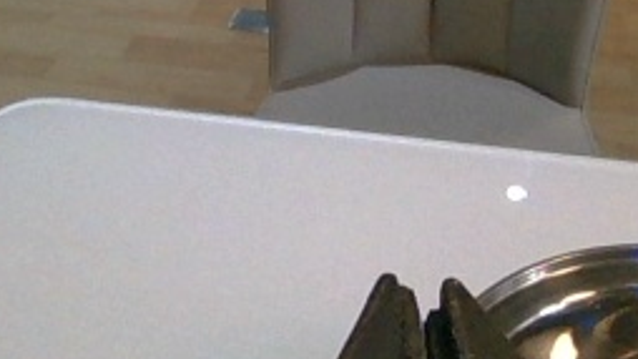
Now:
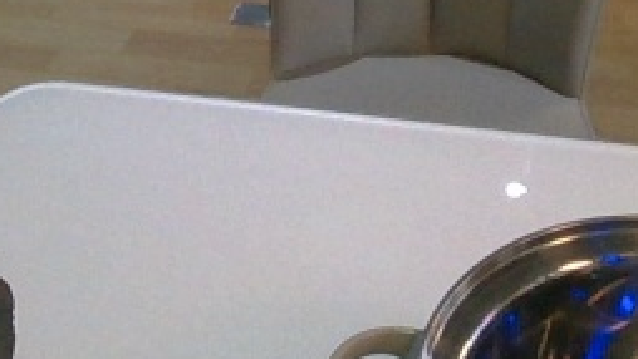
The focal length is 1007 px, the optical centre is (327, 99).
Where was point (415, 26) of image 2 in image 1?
[414, 35]
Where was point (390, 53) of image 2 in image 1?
[390, 63]
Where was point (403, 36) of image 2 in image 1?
[402, 45]
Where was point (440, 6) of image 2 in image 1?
[440, 15]
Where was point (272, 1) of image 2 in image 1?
[270, 9]
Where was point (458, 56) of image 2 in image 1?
[458, 65]
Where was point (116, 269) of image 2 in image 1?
[110, 292]
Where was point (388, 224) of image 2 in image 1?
[387, 244]
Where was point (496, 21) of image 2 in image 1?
[496, 30]
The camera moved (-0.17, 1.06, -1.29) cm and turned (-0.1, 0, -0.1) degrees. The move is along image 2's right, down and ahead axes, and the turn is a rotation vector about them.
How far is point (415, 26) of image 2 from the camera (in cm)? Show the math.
Same point in image 1: (414, 35)
Lens distortion: small
With the camera's turn undone = (414, 35) rotated by (0.1, 0, 0.1) degrees = (414, 33)
Shift in y = 33 - 26 = 7 px, too small to triangulate
Estimated depth: about 149.8 cm
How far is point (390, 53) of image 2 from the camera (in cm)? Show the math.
Same point in image 1: (390, 63)
Lens distortion: small
With the camera's turn undone = (390, 63) rotated by (0.1, 0, 0.1) degrees = (390, 61)
Shift in y = 61 - 53 = 8 px, too small to triangulate
Estimated depth: about 150.8 cm
